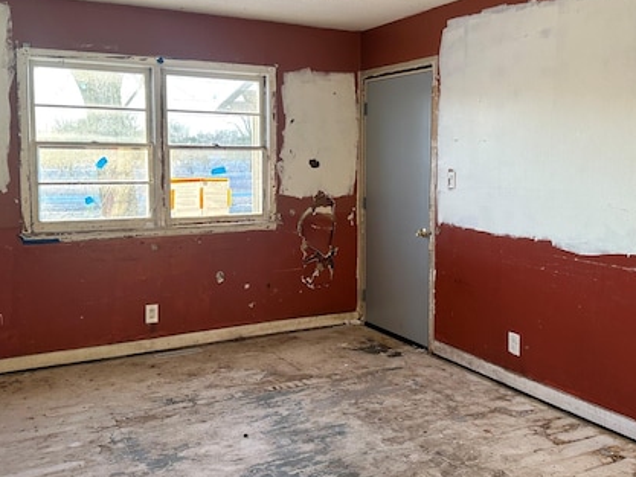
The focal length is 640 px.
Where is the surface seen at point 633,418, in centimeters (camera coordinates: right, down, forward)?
(158, 90, 313)

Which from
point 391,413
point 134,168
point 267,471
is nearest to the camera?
point 267,471

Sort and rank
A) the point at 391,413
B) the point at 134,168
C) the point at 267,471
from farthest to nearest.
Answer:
the point at 134,168
the point at 391,413
the point at 267,471

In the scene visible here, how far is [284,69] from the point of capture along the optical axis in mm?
4958

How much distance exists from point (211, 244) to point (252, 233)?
0.33 metres

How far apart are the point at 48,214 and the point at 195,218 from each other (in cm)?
99

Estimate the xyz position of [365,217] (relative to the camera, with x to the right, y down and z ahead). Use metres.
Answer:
(0.40, -0.18, 5.33)

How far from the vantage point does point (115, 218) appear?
178 inches

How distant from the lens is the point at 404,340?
491 cm

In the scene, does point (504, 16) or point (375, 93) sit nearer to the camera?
point (504, 16)

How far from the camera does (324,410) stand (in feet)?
11.7

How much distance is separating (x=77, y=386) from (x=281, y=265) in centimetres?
174

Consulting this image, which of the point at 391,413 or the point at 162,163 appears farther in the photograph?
the point at 162,163

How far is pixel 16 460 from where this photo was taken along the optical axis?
3069 millimetres

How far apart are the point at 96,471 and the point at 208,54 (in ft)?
9.72

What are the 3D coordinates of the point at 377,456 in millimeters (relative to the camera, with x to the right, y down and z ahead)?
(283, 1025, 3018)

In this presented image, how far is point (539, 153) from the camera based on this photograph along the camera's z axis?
3585 millimetres

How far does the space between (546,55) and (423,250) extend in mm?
1694

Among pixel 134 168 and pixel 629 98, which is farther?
pixel 134 168

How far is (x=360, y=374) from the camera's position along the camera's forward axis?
417cm

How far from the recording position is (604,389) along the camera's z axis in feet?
10.8

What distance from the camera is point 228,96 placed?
4.84m

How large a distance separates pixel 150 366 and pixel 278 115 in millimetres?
2082
